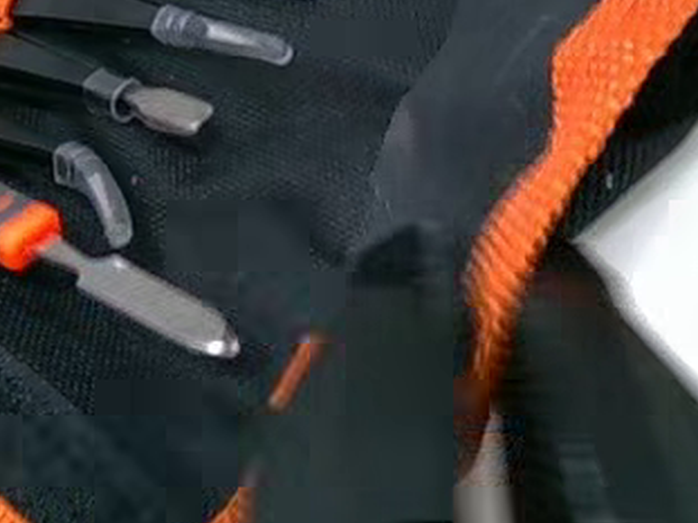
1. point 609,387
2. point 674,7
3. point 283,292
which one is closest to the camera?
point 609,387

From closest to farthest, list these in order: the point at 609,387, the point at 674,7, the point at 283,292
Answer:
the point at 609,387 < the point at 674,7 < the point at 283,292

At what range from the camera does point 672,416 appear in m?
0.067

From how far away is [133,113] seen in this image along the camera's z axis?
137 millimetres

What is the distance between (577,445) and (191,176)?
0.271 ft

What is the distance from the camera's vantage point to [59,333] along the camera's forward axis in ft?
0.403

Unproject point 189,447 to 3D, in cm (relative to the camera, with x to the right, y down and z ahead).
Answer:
(-2.0, 2.3, 11.3)

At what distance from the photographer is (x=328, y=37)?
132mm

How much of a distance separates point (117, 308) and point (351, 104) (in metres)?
0.043

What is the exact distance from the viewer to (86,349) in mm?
121

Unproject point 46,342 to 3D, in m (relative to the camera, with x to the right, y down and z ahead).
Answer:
(-0.041, 0.011, 0.122)

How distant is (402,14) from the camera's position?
0.426 feet

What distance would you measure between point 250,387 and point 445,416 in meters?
0.058

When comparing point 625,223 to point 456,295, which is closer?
point 456,295

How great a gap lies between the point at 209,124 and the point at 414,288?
6.6 cm

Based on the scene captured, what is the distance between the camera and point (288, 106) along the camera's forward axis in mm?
131

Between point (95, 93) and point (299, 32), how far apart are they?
0.034m

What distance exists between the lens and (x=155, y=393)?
11.8 centimetres

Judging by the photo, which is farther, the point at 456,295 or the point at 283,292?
the point at 283,292

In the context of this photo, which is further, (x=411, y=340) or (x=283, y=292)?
(x=283, y=292)

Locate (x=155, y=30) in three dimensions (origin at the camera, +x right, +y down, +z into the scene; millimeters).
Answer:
(-31, -37, 139)

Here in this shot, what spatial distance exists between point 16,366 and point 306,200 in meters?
0.043

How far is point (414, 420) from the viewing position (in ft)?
0.220
